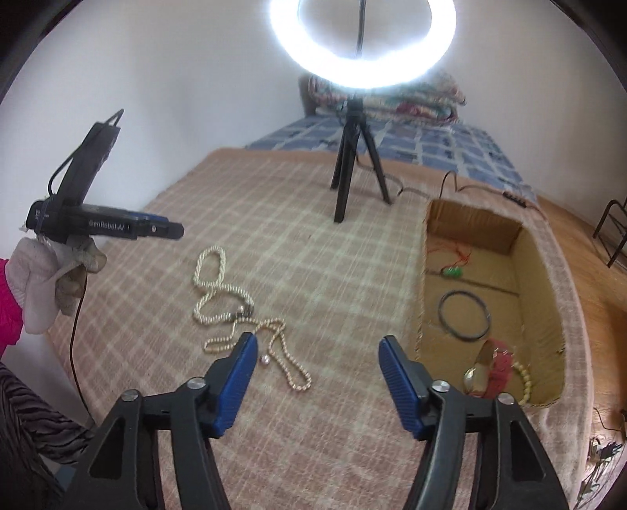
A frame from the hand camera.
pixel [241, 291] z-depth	28.9 centimetres
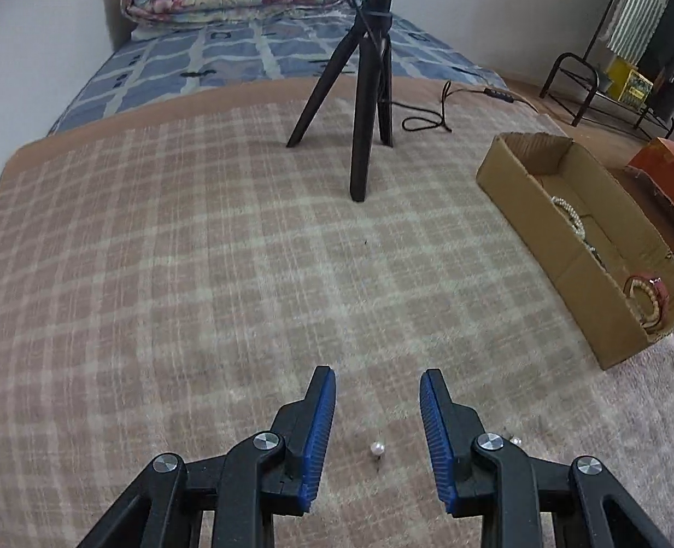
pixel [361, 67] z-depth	25.4 centimetres
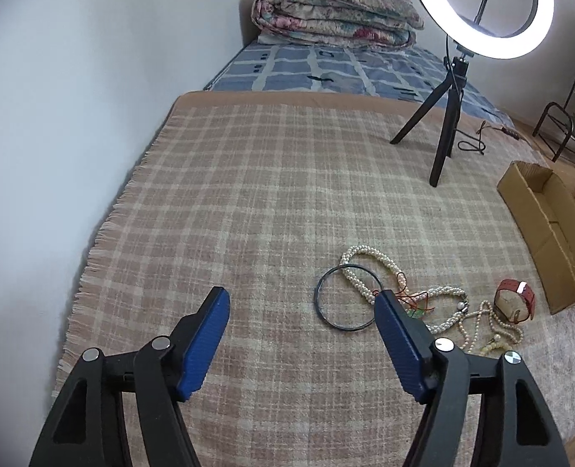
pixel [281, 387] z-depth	20.0 centimetres
